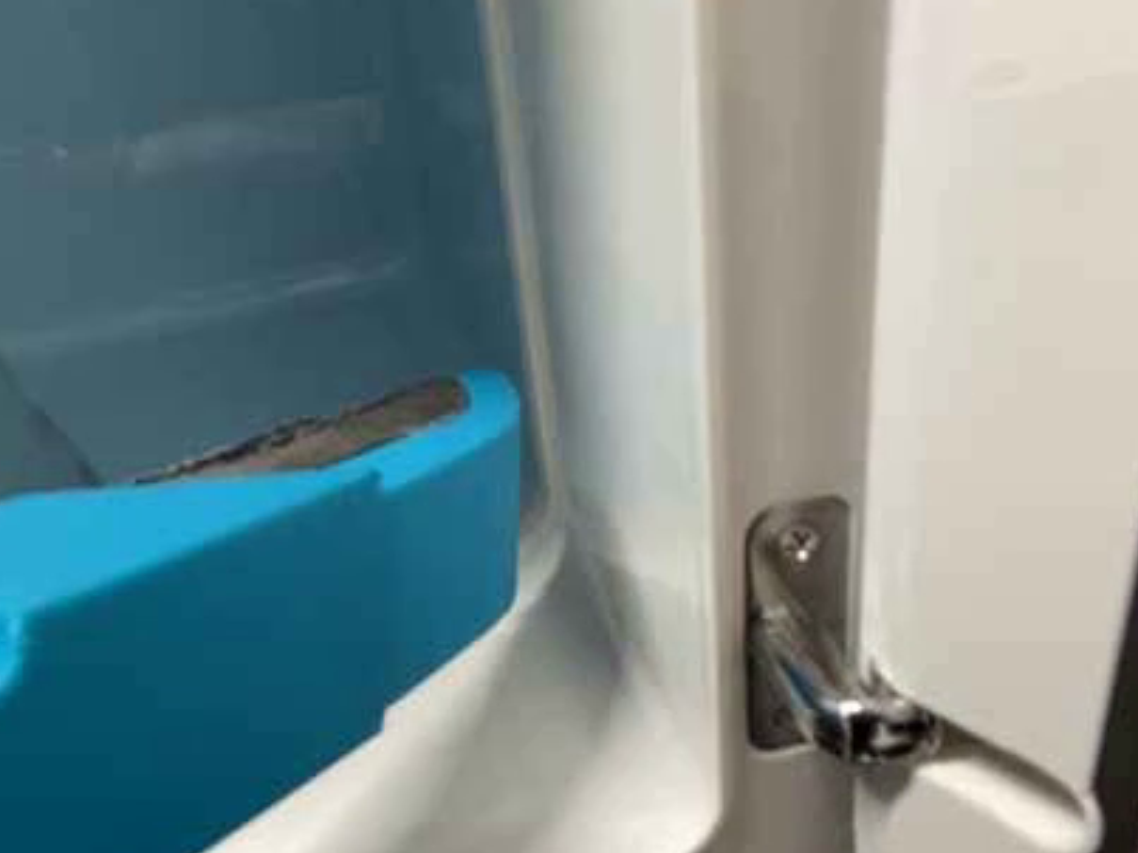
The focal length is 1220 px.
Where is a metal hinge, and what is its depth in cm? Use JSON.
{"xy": [806, 693], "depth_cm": 13.2}
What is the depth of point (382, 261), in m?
0.318
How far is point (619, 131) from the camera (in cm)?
13.2
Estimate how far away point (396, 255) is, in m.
0.318
